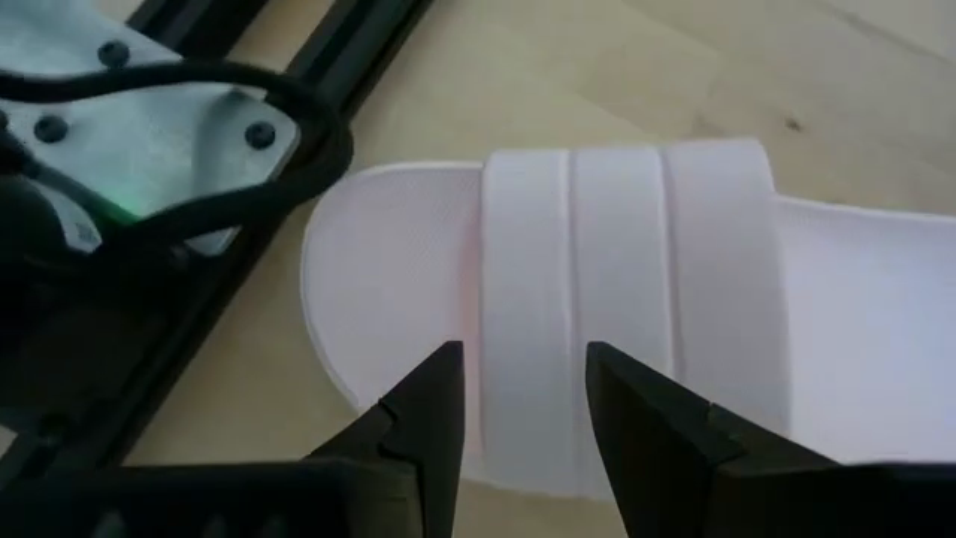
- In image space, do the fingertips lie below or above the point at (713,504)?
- Above
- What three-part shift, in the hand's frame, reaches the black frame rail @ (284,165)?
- Left 0.072 m, up 0.036 m and forward 0.056 m
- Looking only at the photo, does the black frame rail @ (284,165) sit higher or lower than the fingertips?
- Higher
